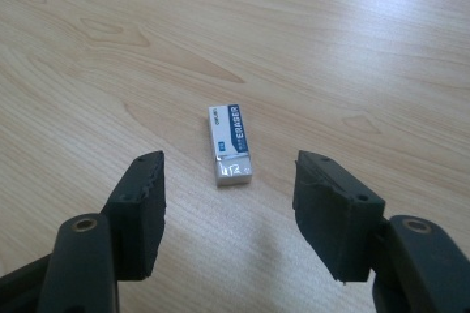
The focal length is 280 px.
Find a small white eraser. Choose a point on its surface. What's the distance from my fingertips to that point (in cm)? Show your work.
Where the fingertips would meet: at (227, 177), depth ≈ 11.2 cm
Small white eraser: at (230, 146), depth ≈ 14.6 cm
Ahead = object depth − fingertip depth = 14.6 − 11.2 = 3.4 cm
Right of the fingertips ≈ 0.4 cm
Down from the fingertips ≈ -1.4 cm
Total distance = √(ahead² + right² + down²) = √(3.4² + 0.4² + (-1.4)²) = 3.7 cm
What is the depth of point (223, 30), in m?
0.201
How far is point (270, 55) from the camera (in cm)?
18.9
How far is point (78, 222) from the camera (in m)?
0.069
